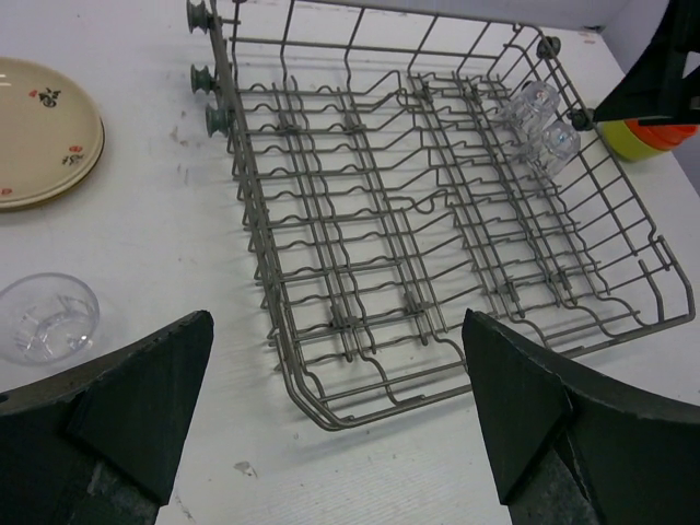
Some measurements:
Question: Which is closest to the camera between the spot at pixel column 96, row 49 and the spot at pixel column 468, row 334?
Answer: The spot at pixel column 468, row 334.

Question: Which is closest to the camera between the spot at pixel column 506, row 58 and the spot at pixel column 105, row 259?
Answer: The spot at pixel column 105, row 259.

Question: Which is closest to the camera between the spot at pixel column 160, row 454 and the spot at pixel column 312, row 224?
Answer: The spot at pixel column 160, row 454.

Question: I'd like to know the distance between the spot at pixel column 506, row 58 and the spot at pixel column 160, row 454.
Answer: 75.4 cm.

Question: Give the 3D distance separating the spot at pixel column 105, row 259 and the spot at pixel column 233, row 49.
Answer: 28.7 cm.

